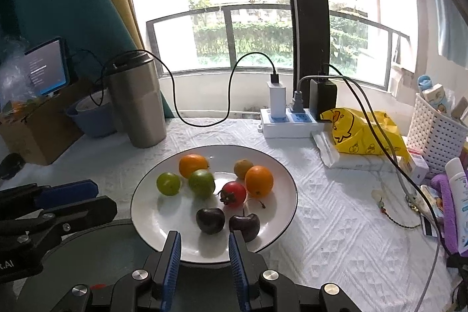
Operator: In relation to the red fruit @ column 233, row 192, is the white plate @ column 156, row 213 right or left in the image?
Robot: Left
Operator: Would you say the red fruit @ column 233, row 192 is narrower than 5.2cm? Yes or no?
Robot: Yes
